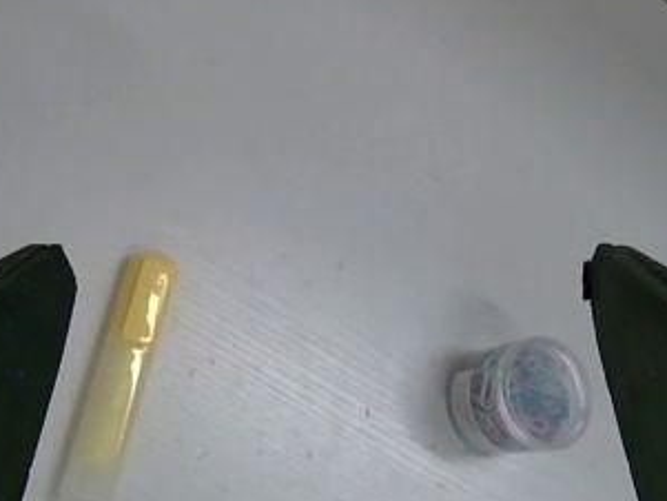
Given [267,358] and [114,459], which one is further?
[267,358]

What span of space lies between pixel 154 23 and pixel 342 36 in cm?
11.7

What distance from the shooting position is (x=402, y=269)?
0.50 m

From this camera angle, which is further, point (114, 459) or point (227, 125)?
point (227, 125)

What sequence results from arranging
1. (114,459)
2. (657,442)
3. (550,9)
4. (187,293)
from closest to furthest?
(657,442) < (114,459) < (187,293) < (550,9)

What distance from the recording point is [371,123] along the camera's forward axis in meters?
0.51

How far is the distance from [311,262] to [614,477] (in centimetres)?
23.0

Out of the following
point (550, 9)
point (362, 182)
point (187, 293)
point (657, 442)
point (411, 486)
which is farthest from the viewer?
point (550, 9)

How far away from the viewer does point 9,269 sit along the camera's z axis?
0.13 m

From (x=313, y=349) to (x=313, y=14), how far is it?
0.20m

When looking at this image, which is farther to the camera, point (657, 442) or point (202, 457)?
point (202, 457)

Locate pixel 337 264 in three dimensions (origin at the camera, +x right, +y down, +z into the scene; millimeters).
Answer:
(3, 7, 481)

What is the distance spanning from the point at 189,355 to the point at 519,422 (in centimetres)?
17.1

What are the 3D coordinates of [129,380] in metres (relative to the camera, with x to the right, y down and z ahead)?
(-0.093, 0.058, 0.407)

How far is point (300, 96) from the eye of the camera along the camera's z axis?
0.49 m

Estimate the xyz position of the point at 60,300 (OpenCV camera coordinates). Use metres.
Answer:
(-0.046, 0.008, 0.149)

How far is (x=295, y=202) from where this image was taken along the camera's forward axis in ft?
1.57

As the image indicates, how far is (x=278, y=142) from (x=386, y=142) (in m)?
0.07

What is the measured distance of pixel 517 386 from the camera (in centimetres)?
45.4

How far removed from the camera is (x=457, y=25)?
0.56 meters

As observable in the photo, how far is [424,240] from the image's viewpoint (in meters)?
0.51

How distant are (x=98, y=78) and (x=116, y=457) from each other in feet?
0.61

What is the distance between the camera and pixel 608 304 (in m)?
0.14
